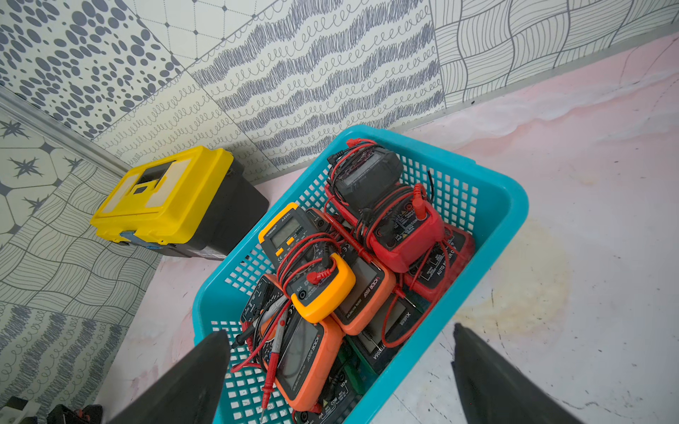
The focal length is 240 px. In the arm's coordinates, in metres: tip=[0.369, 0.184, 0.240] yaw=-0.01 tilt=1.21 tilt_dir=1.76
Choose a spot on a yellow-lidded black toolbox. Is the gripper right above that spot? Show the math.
Yellow-lidded black toolbox: at (165, 198)
Spot straight below the gripper: (435, 391)
Gap right in the image ~ -0.332 m
Gap up in the image ~ 0.234 m
Image right, in the arm's axes = (cos(yaw), sin(yaw)) = (cos(-0.01), sin(-0.01)) = (1.000, -0.010)
Image up, in the arm's axes = (-sin(yaw), cos(yaw)) = (0.010, 1.000)
Move = gap right * image right + gap up * image up = -0.332 * (1.000, -0.010) + 0.234 * (0.010, 1.000) = (-0.330, 0.237) m
New position = tip + move = (0.369, 0.184) + (-0.330, 0.237) = (0.039, 0.421) m
Distance to move = sqrt((-0.330)**2 + 0.237**2) = 0.406 m
Lined up (within 0.02 m)? 0.406 >= 0.02, so no
